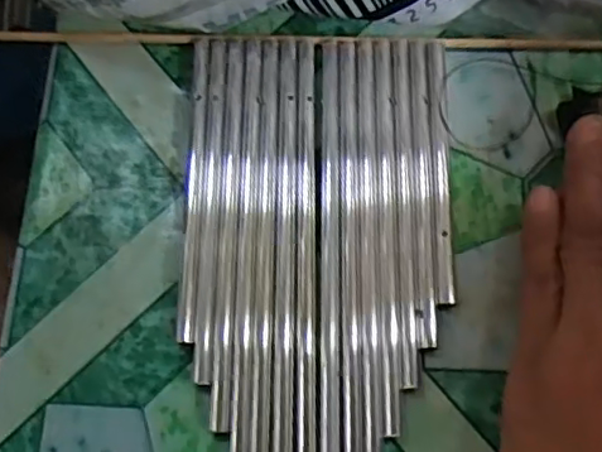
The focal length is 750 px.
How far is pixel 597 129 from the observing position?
0.825ft

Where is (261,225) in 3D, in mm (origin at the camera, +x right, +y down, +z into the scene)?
(-14, 0, 261)

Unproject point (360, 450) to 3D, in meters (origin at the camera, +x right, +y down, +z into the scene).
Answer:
(0.019, 0.071, 0.238)

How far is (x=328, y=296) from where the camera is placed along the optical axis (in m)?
0.25

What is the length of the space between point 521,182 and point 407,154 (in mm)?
42

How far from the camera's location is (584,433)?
0.656ft

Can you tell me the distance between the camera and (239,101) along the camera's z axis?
276 millimetres

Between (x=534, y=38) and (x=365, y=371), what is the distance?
5.46 inches

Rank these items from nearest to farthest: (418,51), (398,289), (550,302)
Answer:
(550,302)
(398,289)
(418,51)

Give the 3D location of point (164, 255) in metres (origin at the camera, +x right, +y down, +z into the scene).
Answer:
(-0.048, 0.010, 0.265)

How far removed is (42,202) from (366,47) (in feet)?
0.43

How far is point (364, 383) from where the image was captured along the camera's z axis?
0.802ft

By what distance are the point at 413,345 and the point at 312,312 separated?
0.115ft

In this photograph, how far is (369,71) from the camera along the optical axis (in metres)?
0.28

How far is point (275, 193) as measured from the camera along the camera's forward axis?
0.27 m

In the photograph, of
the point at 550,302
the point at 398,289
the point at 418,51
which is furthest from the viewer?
the point at 418,51

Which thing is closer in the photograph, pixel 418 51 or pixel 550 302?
pixel 550 302

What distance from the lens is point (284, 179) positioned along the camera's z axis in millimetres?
266

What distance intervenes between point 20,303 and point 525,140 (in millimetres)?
187

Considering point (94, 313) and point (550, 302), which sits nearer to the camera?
point (550, 302)

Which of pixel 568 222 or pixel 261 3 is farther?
pixel 261 3

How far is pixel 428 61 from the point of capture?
27.8cm

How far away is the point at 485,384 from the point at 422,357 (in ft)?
0.07
